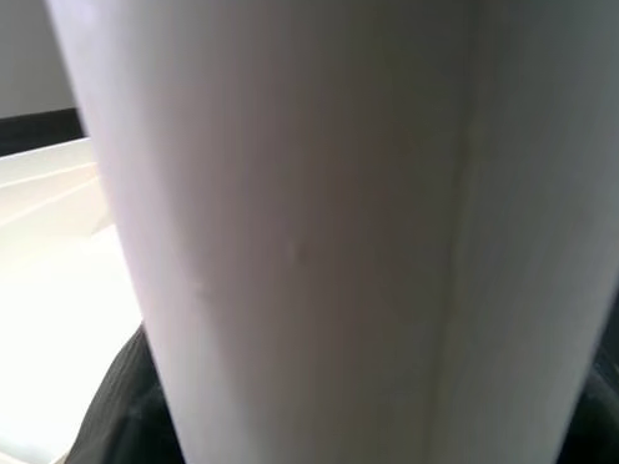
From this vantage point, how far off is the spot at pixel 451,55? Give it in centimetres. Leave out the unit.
4.1
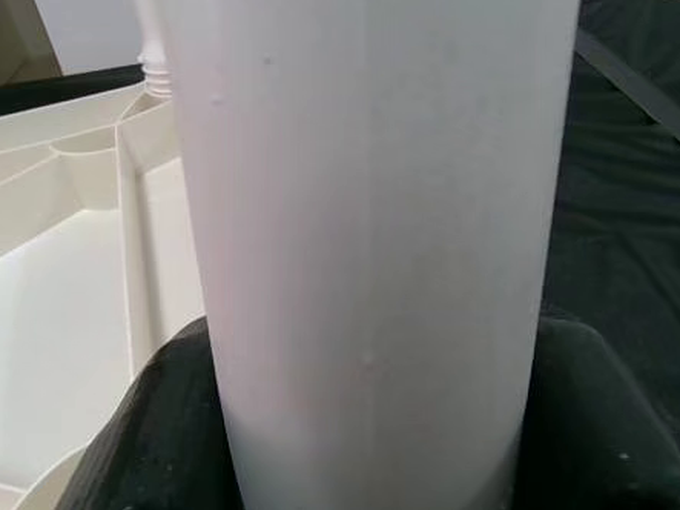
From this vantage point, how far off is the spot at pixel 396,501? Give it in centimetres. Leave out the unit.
6.0
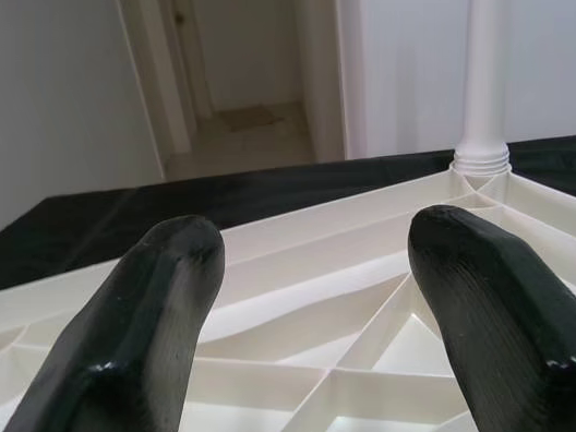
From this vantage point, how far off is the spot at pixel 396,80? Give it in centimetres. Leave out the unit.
67.5
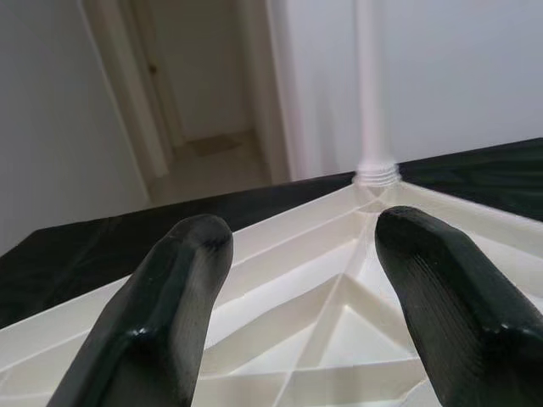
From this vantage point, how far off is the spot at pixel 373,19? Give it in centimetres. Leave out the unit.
34.4
